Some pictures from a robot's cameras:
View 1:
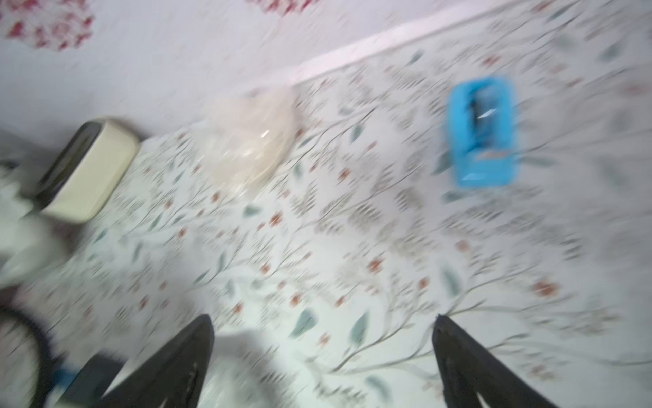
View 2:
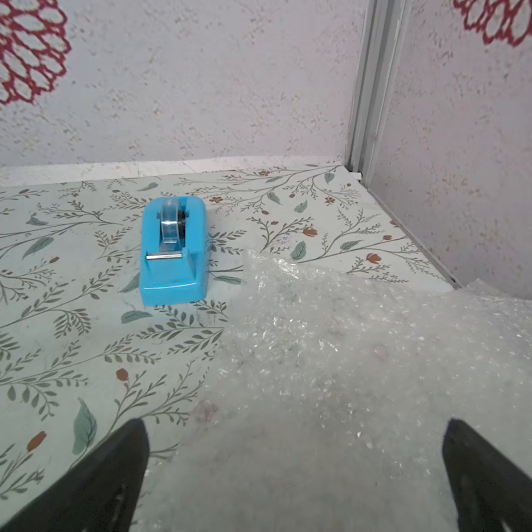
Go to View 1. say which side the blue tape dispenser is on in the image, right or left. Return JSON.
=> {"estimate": "right"}
